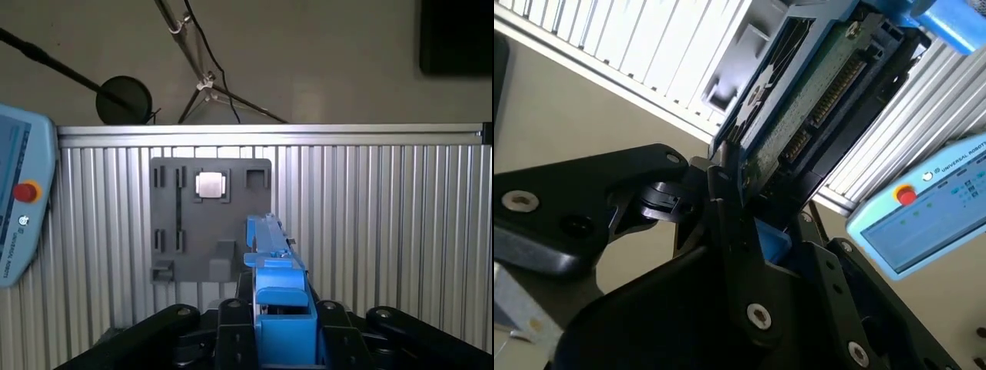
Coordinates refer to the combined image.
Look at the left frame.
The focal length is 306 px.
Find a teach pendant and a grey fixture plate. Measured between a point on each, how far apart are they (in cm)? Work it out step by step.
Teach pendant: pixel (24, 201), depth ≈ 47.6 cm
Grey fixture plate: pixel (184, 223), depth ≈ 52.1 cm
Gap across the image ≈ 24.9 cm
Depth gap = 52.1 - 47.6 = 4.5 cm
Straight-line distance = √(gap across the image² + depth gap²) = √(24.9² + 4.5²) = 25.3 cm
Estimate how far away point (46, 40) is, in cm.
128.3
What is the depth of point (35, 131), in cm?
48.0
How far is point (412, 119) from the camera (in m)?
1.348
